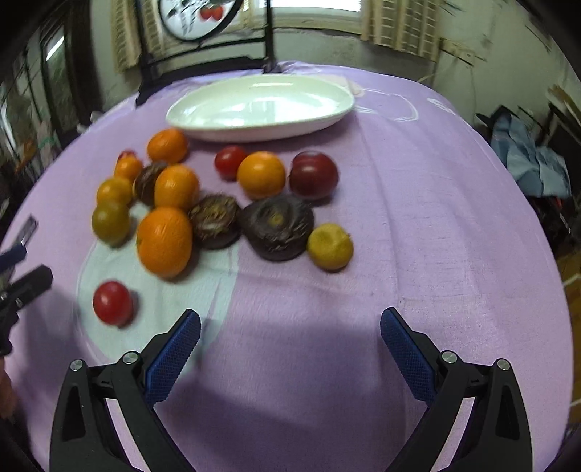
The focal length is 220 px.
how about the spot at pixel (x=343, y=262), is it farther than 10 inches from the camera
(Y/N)

N

Please identify which of the spot at pixel (x=245, y=405) and the spot at pixel (x=339, y=183) is nearest the camera.

the spot at pixel (x=245, y=405)

Estimate depth: the spot at pixel (x=251, y=157).

6.0 inches

From this vantage point, how far off is the spot at pixel (x=195, y=271)?

5.4 inches

